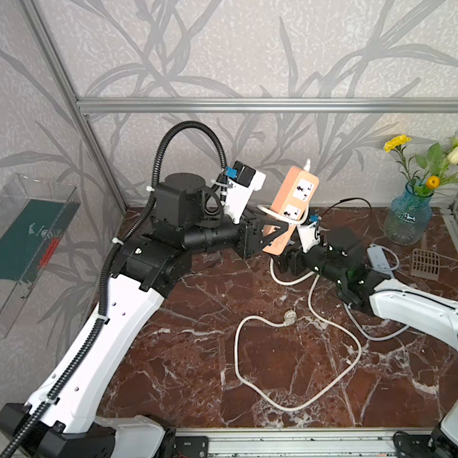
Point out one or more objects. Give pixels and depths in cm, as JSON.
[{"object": "blue glass vase", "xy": [407, 219], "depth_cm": 104.8}, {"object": "artificial flower bouquet", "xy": [426, 174], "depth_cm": 102.5}, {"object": "aluminium frame back bar", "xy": [230, 105], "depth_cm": 137.5}, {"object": "green book in tray", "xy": [22, 252], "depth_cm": 68.1}, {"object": "brown slotted plastic scoop", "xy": [425, 262], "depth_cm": 105.1}]
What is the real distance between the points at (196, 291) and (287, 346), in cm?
31.0
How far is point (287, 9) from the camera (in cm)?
80.7
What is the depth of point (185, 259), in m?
0.494
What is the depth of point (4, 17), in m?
0.734
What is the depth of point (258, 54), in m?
0.878
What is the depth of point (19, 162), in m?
0.790
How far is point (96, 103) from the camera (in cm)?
94.2
